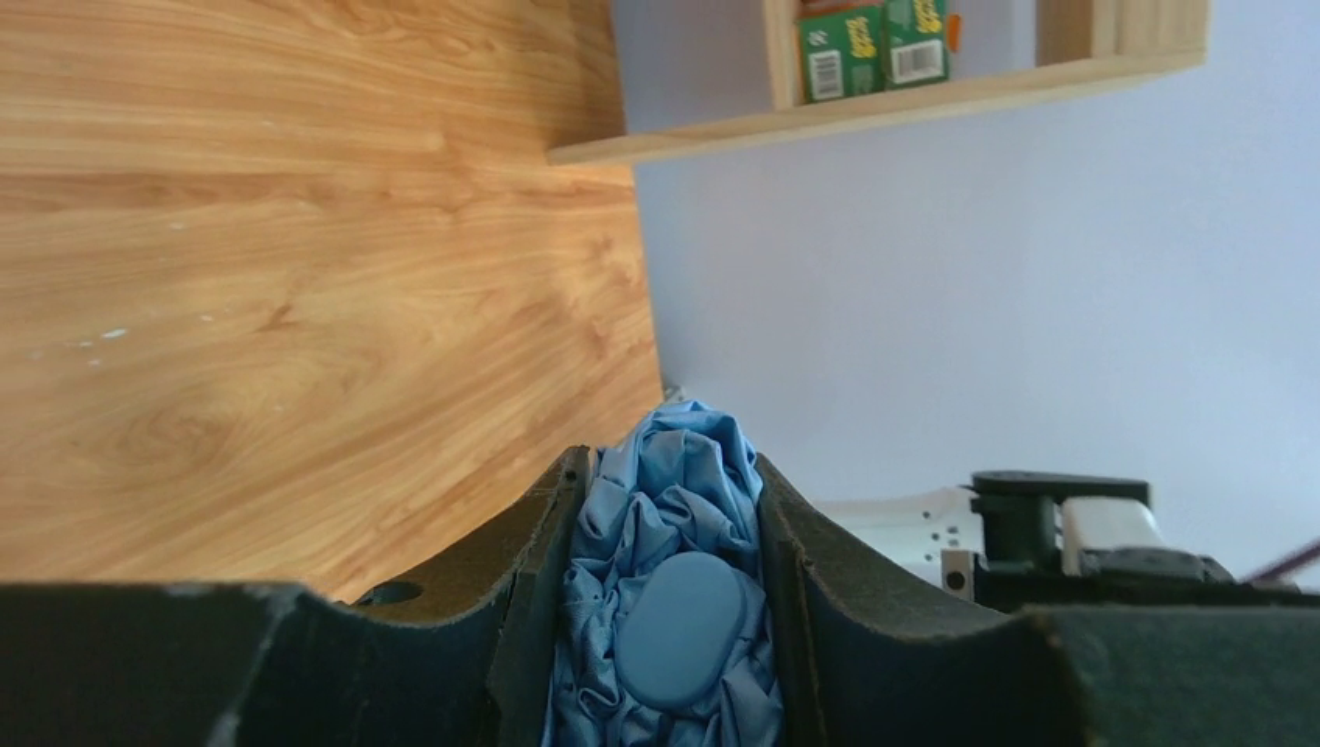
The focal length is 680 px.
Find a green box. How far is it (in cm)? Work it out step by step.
Location: (914, 47)
Opposite edges: (881, 45), (944, 43)
Size in the image = √((944 − 881)² + (45 − 43)²) = 63 px
True size ≈ 4.6 cm
Depth = focal length × true size / size in the image = 680 × 4.6 / 63 = 49.7 cm
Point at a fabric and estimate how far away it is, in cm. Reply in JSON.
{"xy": [676, 483], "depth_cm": 11.7}
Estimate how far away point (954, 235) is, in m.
0.73
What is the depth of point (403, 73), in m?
0.42
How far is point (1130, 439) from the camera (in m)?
0.74
